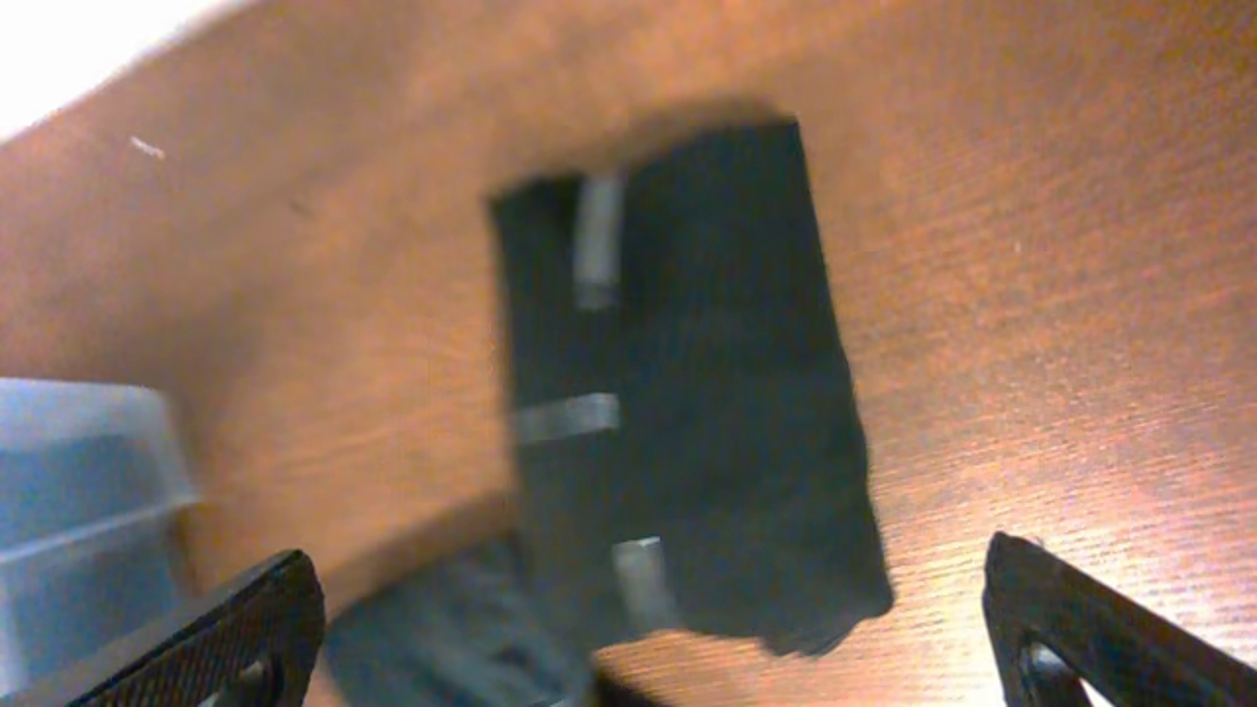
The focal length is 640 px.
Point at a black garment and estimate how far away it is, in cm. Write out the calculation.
Position in the image: (727, 472)
Edges: (638, 169), (720, 633)
Size in pixels = sqrt((720 - 638)^2 + (633 - 169)^2) = 471 px
Actual size: about 16.3 cm
Distance from the camera = focal length * actual size / size in pixels = 640 * 16.3 / 471 = 22.1 cm
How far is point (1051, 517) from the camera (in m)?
0.229
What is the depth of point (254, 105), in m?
0.320
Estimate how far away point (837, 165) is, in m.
0.249
